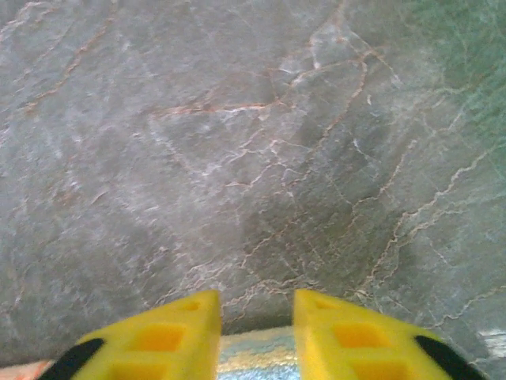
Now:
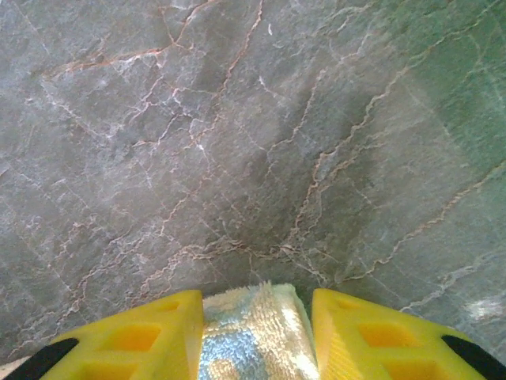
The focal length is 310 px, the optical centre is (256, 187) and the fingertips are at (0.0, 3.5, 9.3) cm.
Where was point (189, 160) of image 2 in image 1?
[278, 204]
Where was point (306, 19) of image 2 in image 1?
[404, 94]
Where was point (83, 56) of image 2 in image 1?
[191, 102]
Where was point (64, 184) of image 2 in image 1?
[156, 211]
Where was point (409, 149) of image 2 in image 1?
[489, 218]
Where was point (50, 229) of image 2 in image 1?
[137, 249]
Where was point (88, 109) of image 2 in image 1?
[189, 149]
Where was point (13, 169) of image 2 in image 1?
[111, 192]
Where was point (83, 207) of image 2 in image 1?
[171, 233]
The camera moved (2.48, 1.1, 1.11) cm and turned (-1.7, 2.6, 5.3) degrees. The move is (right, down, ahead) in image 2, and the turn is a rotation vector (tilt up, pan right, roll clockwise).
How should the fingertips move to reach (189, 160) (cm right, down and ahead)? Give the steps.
In image 1: (278, 204)
Lens distortion: small
Corrected for the turn = (278, 204) rotated by (1.7, -2.6, -5.3) degrees = (265, 193)
Shift in x = 265 − 189 = 76 px
Pixels from centre = 265 − 256 = 9 px
Depth = (focal length × move right − pixels from centre × move ahead) ÷ shift = (310 × 2.48 − 9 × 1.11) ÷ 76 = (768.8 − 9.99) ÷ 76 = 758.81 ÷ 76 = 10.0 cm
Right of the camera = (x − centre x) × depth ÷ focal length = (189 − 256) × 10.0 ÷ 310 = -2.2 cm
Down from the camera = (y − centre y) × depth ÷ focal length = (160 − 187) × 10.0 ÷ 310 = -0.9 cm
From the fingertips = (right, down, depth) − fingertips = (-2.2, -0.9, 10.0) − (0.0, 3.5, 9.3) = (-2.2, -4.4, 0.7) cm
Is that point where the fingertips would close? no
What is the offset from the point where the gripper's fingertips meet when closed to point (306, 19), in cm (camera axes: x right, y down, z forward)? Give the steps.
In image 1: (404, 94)
Lens distortion: small
Corrected for the turn = (404, 94) rotated by (1.7, -2.6, -5.3) degrees = (379, 73)
Shift in x = 379 − 306 = 73 px
Pixels from centre = 379 − 256 = 123 px
Depth = (focal length × move right − pixels from centre × move ahead) ÷ shift = (310 × 2.48 − 123 × 1.11) ÷ 73 = (768.8 − 136.53) ÷ 73 = 632.27 ÷ 73 = 8.7 cm
Right of the camera = (x − centre x) × depth ÷ focal length = (306 − 256) × 8.7 ÷ 310 = 1.4 cm
Down from the camera = (y − centre y) × depth ÷ focal length = (19 − 187) × 8.7 ÷ 310 = -4.7 cm
From the fingertips = (right, down, depth) − fingertips = (1.4, -4.7, 8.7) − (0.0, 3.5, 9.3) = (1.4, -8.2, -0.6) cm
Is that point where the fingertips would close? no
